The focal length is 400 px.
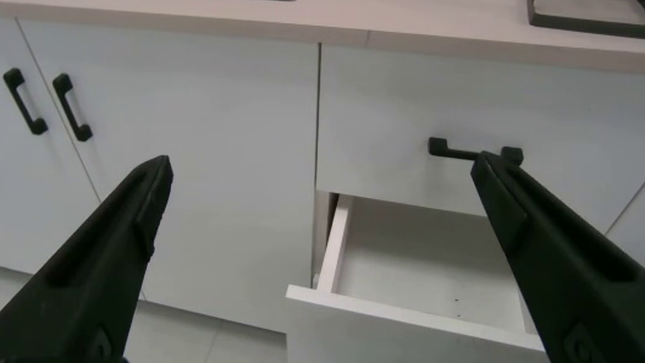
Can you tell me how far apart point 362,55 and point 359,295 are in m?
0.372

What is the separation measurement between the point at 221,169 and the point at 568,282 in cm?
51.4

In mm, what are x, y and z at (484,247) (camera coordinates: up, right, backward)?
(-115, 278, -708)

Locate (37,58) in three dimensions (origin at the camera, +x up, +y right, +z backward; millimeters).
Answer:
(163, -376, -507)

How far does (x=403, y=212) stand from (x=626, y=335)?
0.694m

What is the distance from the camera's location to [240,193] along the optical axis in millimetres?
584

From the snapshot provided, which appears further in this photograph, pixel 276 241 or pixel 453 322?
pixel 276 241

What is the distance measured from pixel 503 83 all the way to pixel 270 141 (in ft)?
0.892

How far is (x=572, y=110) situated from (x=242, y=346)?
78.5 cm

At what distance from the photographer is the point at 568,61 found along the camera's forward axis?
38.0 cm

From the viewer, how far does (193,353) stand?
883mm

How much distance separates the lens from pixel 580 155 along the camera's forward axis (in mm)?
456

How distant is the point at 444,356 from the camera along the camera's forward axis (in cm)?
43.9

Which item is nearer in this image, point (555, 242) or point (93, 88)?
point (555, 242)

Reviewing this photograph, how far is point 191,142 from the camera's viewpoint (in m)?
0.542

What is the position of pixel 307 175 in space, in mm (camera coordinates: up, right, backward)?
(8, -22, -541)

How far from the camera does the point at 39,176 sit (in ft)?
2.153

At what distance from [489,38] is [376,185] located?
8.53 inches

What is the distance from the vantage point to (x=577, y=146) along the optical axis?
1.474 ft

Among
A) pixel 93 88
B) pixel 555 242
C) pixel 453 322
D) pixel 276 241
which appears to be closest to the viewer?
pixel 555 242

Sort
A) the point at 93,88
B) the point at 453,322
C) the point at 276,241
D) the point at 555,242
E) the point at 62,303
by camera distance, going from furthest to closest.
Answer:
the point at 276,241, the point at 93,88, the point at 453,322, the point at 555,242, the point at 62,303

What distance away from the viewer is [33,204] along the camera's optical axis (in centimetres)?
71.0
